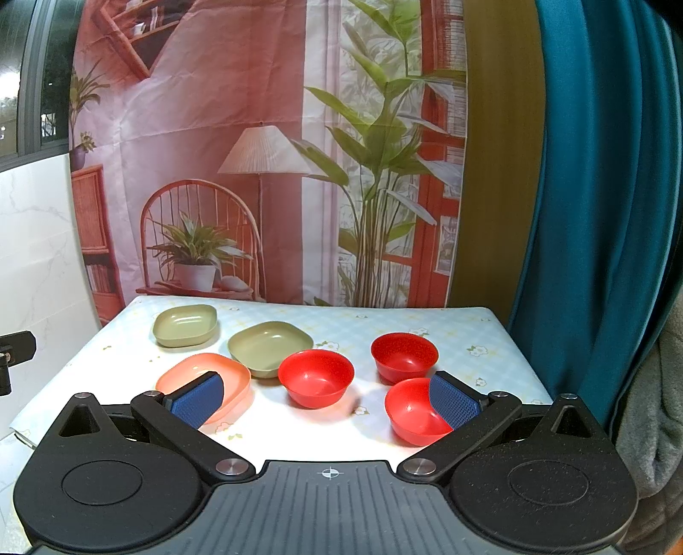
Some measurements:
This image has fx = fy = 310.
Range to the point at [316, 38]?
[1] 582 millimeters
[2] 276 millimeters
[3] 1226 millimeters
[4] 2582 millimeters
1
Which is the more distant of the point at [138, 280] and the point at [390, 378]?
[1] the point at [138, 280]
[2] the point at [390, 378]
1
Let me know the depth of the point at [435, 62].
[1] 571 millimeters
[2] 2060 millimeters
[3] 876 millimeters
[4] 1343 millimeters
1
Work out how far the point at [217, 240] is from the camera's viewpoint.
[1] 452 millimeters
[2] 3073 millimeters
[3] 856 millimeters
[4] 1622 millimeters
3
